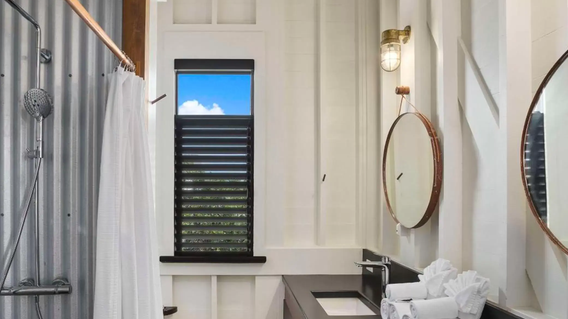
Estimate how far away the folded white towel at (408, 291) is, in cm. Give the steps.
Opposite edges: (385, 293), (427, 290)
Actual size ~ 17.3 cm
Size in pixels = sqrt((427 - 385)**2 + (293 - 290)**2) = 42 px
Focal length ~ 410 px
Depth = focal length * actual size / size in pixels = 410 * 17.3 / 42 = 168.9 cm
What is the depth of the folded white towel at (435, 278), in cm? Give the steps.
Opposite edges: (427, 298), (457, 269)
Actual size ~ 16.7 cm
Size in pixels = sqrt((457 - 427)**2 + (298 - 269)**2) = 42 px
Depth = focal length * actual size / size in pixels = 410 * 16.7 / 42 = 163.0 cm
